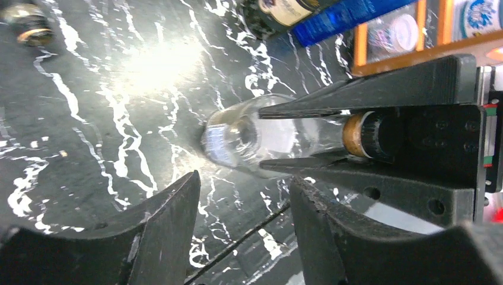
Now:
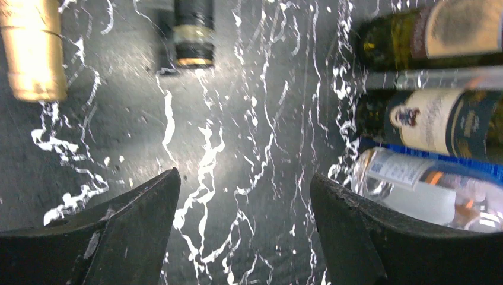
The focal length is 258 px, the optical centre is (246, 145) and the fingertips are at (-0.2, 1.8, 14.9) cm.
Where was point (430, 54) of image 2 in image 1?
out of view
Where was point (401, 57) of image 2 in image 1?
out of view
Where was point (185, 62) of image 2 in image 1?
[21, 38]
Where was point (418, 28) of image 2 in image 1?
out of view
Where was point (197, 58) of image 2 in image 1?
[30, 30]
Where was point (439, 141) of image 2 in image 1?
[295, 5]
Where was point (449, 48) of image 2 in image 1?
out of view
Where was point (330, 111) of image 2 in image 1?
[217, 30]
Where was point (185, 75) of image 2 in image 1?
[62, 54]
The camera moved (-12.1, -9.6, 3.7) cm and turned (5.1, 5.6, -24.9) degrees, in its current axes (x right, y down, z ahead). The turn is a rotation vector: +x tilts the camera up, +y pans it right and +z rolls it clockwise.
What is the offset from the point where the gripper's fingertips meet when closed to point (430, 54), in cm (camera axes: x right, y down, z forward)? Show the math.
Match in image 1: out of view, so can't triangulate
Estimated depth ≈ 26.3 cm
Right of the camera ≈ 19.1 cm
Down from the camera ≈ -9.4 cm
From the fingertips = (right, down, depth) - fingertips = (19.1, -9.4, 26.3) - (-0.2, 1.8, 14.9) = (19.3, -11.2, 11.4) cm
Between the fingers? no
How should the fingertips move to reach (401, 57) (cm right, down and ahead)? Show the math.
Match in image 1: out of view, so can't triangulate
Estimated depth ≈ 29.0 cm
Right of the camera ≈ 17.7 cm
Down from the camera ≈ -10.0 cm
From the fingertips = (right, down, depth) - fingertips = (17.7, -10.0, 29.0) - (-0.2, 1.8, 14.9) = (17.9, -11.8, 14.1) cm
Between the fingers? no
